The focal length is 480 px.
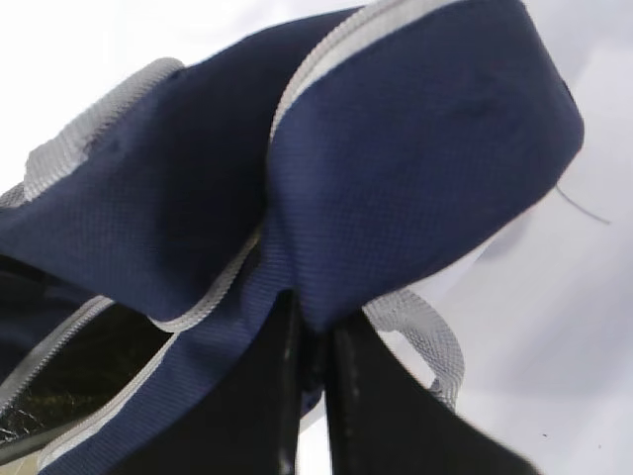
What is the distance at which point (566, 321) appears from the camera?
0.32 metres

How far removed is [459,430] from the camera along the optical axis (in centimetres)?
6.5

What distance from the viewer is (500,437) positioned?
12.71 inches

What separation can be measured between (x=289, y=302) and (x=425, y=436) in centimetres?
5.0

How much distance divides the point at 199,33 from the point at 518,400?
1.305ft

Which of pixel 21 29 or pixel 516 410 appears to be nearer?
pixel 516 410

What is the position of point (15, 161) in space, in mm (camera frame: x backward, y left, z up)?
(-485, 300, 57)

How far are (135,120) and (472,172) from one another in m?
0.10

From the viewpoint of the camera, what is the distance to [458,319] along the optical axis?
341 millimetres

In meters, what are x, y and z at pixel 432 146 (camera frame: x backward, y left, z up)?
(-0.124, -0.029, 0.019)

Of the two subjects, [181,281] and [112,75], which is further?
[112,75]

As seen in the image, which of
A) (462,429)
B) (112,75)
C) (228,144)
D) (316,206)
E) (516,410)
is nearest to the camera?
(462,429)

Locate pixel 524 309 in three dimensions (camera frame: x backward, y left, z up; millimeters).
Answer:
(-332, -140, -61)

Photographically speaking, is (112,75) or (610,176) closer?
(610,176)

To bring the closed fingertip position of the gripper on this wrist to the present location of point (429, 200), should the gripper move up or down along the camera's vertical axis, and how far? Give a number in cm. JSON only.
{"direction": "up", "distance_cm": 3.0}

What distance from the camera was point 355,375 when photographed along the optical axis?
80mm

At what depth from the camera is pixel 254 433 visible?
0.06 m

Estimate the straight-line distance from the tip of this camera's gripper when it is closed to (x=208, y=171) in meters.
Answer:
0.06

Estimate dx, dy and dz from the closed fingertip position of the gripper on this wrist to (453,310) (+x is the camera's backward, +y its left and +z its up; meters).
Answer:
(-0.223, -0.096, -0.039)

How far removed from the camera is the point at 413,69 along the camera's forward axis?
0.13m

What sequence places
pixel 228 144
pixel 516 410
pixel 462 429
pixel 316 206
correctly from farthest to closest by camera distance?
pixel 516 410, pixel 228 144, pixel 316 206, pixel 462 429

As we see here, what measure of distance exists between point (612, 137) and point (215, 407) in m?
0.35

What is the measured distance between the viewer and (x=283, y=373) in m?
0.08

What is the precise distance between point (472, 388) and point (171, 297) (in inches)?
9.98

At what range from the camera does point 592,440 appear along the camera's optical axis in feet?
1.01

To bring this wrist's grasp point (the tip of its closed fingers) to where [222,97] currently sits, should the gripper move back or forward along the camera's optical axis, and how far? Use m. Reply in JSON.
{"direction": "forward", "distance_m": 0.035}

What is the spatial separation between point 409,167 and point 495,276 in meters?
0.25
